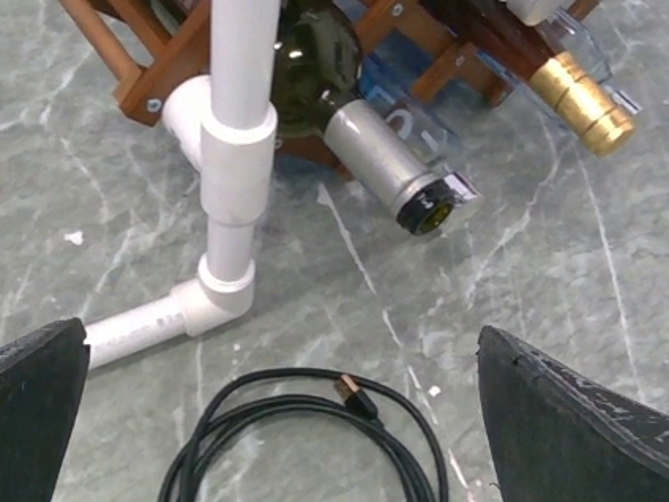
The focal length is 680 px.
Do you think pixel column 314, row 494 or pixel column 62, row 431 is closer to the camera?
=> pixel column 62, row 431
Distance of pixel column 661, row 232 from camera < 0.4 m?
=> nope
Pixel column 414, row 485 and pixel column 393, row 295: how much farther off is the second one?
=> around 0.083 m
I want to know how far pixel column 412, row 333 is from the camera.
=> around 0.453 m
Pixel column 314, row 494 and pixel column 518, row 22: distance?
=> around 0.307 m
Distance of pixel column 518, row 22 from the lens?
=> around 0.422 m
